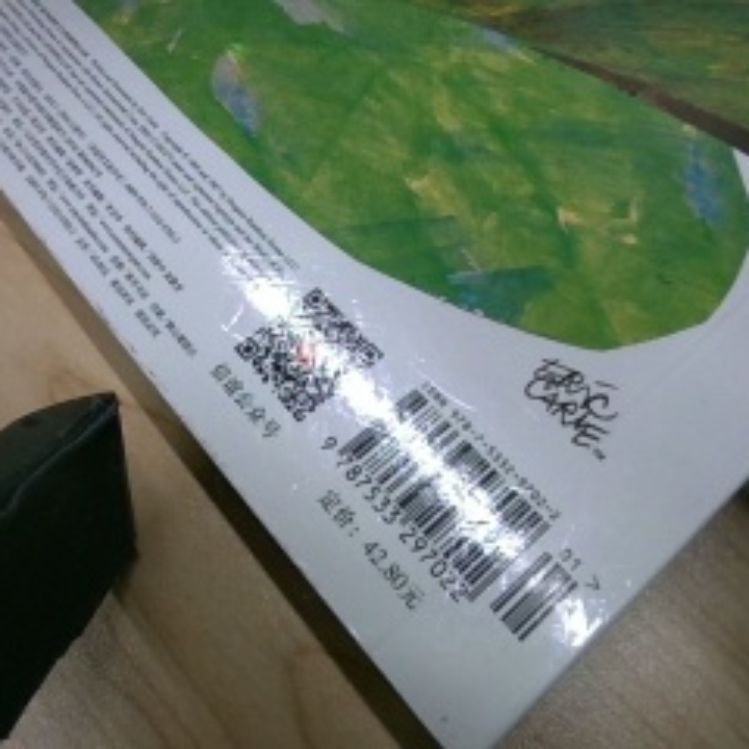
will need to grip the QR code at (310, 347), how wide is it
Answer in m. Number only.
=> 0.012
